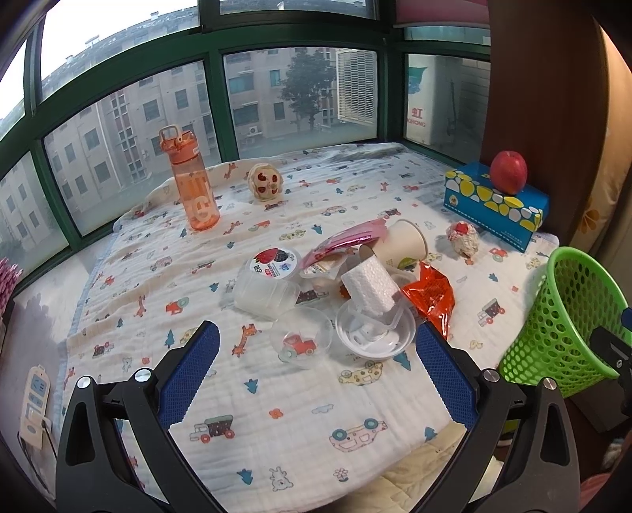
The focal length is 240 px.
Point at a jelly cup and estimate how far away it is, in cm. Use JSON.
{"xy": [273, 263], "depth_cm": 37.2}
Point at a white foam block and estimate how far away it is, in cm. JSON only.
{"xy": [371, 288], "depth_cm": 26.2}
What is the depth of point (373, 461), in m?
0.164
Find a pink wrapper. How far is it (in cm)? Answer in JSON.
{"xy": [348, 239], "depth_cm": 32.5}
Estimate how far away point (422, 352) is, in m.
0.101
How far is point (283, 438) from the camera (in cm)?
19.1
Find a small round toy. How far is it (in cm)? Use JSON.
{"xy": [267, 182], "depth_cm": 52.5}
